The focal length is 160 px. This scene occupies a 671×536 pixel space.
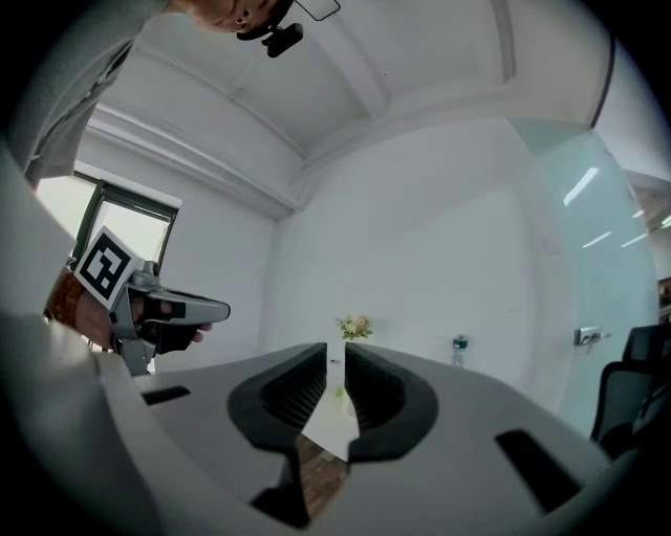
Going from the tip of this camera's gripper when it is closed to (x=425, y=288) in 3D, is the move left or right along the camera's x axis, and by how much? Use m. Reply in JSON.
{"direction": "right", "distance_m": 0.483}

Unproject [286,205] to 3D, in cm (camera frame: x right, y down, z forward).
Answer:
(-52.3, -62.5, 155.4)

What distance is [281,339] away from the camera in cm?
132.7

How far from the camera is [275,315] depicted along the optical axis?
1.447 m

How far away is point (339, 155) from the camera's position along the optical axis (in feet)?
4.893

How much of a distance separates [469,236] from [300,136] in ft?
7.892

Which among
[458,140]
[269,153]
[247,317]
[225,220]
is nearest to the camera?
[458,140]

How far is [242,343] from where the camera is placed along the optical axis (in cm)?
141.0

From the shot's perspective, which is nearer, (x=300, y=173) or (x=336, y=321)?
(x=336, y=321)

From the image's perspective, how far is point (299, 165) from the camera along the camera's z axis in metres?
2.043

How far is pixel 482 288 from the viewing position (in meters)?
0.610

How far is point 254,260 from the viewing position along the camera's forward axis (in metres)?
1.600

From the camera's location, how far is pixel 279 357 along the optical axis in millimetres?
86

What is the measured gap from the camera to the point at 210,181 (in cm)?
111.2

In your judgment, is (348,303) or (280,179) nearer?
(348,303)

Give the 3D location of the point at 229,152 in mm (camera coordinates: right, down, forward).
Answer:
(-1162, -1223, 1291)

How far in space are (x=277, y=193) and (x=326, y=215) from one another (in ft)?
1.789

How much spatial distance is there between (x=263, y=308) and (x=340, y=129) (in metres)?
2.420

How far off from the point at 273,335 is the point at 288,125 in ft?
8.628

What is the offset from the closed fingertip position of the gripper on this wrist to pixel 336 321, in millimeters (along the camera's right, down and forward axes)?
(1, 339, 947)

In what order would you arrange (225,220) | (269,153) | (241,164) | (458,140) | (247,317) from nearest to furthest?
(458,140), (241,164), (225,220), (247,317), (269,153)

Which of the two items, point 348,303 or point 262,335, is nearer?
point 348,303

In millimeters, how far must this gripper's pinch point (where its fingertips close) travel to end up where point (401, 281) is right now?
851

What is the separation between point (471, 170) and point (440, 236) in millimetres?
507

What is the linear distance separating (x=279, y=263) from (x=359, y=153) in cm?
135.1

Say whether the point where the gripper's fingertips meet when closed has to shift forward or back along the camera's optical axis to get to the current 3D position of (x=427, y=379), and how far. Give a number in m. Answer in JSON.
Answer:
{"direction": "back", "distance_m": 0.047}

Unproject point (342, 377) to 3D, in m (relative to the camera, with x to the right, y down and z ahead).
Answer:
(0.028, 0.570, 0.703)
